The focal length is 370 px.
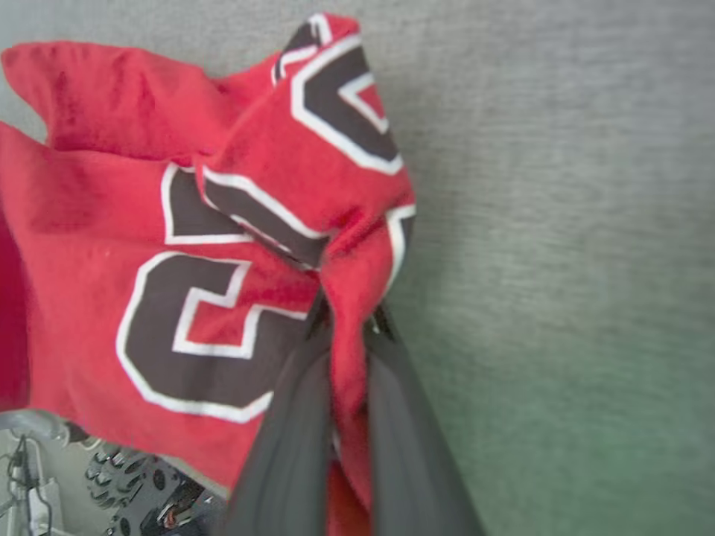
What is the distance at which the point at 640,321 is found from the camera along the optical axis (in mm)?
84

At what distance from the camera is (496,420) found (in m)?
0.098

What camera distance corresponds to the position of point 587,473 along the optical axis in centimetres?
9.0

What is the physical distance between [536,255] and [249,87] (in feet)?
0.336

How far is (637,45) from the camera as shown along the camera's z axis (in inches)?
3.24

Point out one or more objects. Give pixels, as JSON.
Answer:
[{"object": "garment", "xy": [93, 246]}]

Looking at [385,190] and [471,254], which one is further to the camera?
[471,254]

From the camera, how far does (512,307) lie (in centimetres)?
9.5

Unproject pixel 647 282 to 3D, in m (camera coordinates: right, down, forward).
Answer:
(0.065, 0.003, 0.083)

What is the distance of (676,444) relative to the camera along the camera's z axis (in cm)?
8.1

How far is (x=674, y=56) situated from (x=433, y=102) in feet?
0.179

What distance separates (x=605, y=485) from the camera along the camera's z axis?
88 mm

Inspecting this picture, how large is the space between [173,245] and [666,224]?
128 mm

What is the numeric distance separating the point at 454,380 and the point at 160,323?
0.080 metres

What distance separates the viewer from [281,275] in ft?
0.337

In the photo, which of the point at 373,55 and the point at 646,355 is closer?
the point at 646,355

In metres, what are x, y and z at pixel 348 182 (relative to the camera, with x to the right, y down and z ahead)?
(-0.002, -0.018, 0.076)
